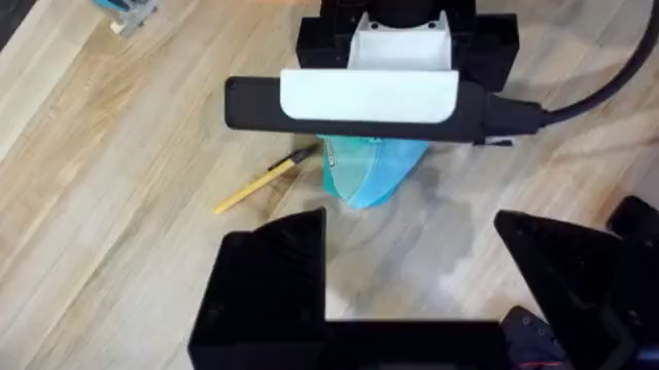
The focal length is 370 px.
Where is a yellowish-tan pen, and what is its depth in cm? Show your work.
Location: (301, 154)
Opposite edges: (214, 210), (317, 144)
Apparent size = sqrt((317 - 214)^2 + (210 - 144)^2) = 122 px
True size ≈ 14.6 cm
Depth = focal length * true size / apparent size = 370 * 14.6 / 122 = 44.3 cm
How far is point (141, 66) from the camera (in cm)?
46.7
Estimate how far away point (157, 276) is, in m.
0.454
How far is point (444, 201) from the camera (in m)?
0.435
